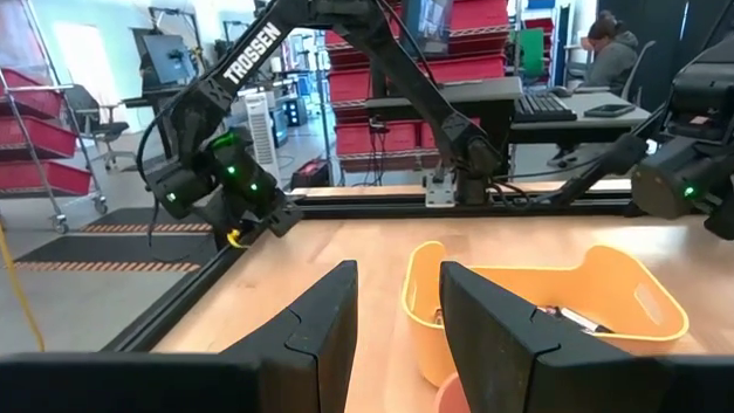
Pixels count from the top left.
Prompt: Let me know the depth of the surface at x=482, y=64.
1) 12 feet
2) 7 feet
3) 21 feet
4) 4 feet
Response: 2)

Prompt: Let me know the depth of the surface at x=155, y=245.
1) 18 feet
2) 9 feet
3) 39 feet
4) 84 feet
Response: 2)

Prompt: Let me know the depth of the surface at x=396, y=94.
Response: 4 feet

Prompt: Let me know the depth of the surface at x=167, y=36.
1) 12 feet
2) 6 feet
Response: 1)

Prompt: Let me know the depth of the surface at x=475, y=89.
1) 8 feet
2) 5 feet
3) 4 feet
4) 11 feet
Response: 3)

Prompt: Let me know the depth of the surface at x=67, y=308.
1) 6 feet
2) 2 feet
3) 12 feet
4) 4 feet
Response: 1)

